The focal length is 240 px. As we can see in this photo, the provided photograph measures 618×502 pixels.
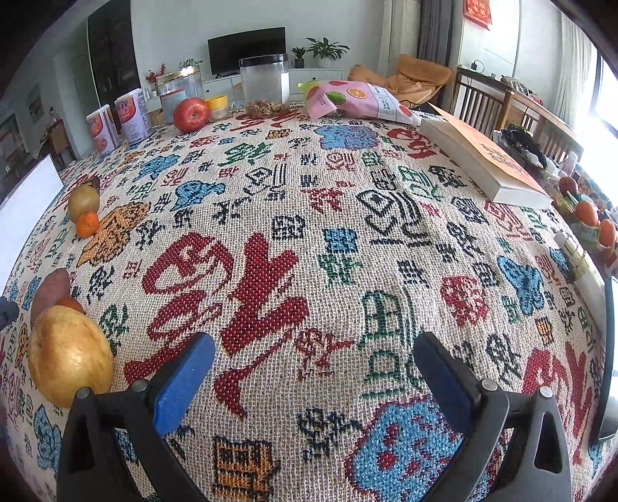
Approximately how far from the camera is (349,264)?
151mm

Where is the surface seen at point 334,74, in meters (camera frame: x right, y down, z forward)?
(0.232, -2.036, 1.927)

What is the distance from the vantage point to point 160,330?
121 mm

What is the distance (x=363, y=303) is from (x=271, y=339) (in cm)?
5.6

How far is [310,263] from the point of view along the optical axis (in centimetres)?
15.2

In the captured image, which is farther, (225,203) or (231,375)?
(225,203)

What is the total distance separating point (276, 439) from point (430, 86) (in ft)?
7.079

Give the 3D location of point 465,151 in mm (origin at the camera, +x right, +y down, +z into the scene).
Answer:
(191, -143, 228)

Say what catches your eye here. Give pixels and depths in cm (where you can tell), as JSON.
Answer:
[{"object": "dark phone", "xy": [608, 359]}, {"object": "snack bag", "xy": [355, 99], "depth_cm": 30.1}, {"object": "red apple", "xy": [191, 114], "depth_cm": 30.2}, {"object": "book", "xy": [483, 162], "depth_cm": 20.5}, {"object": "yellow fruit", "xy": [70, 355]}]

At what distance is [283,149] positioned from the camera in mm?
257

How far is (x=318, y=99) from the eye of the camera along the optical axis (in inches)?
11.72

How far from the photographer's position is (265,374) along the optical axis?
0.108 meters

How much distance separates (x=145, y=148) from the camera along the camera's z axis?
0.321 m

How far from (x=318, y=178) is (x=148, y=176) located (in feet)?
0.738

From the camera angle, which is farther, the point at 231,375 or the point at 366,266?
the point at 366,266

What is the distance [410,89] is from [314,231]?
165.2cm

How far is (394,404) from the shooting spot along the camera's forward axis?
0.097 m

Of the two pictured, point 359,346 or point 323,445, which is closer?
point 323,445
